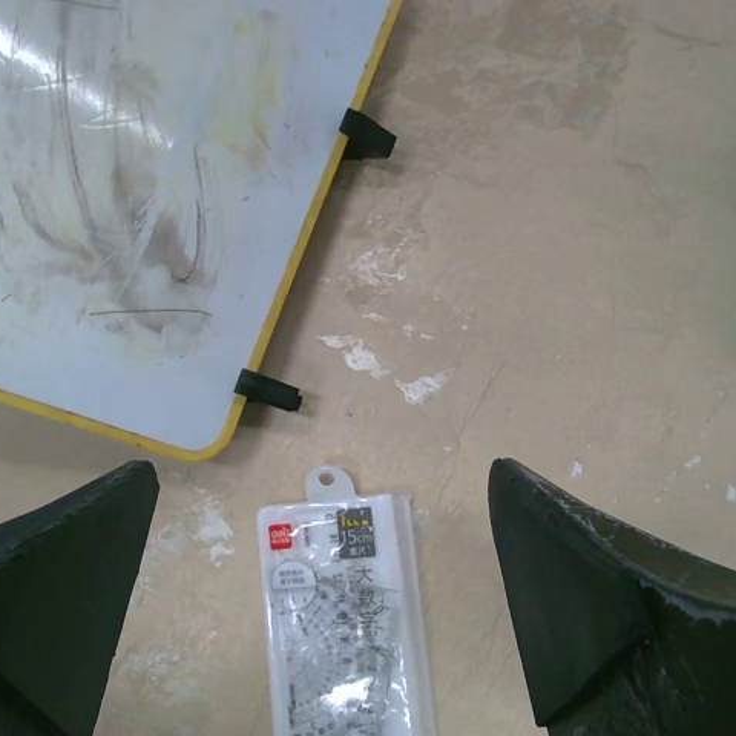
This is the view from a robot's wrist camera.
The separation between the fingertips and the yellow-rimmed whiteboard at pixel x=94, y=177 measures 20.2 cm.
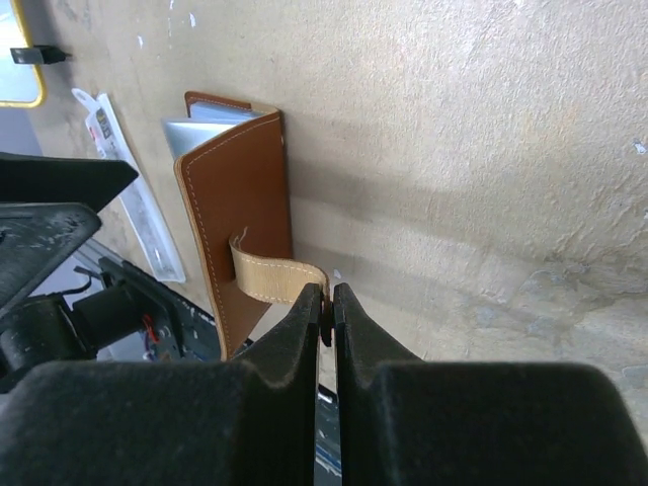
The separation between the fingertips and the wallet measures 6.4 cm.
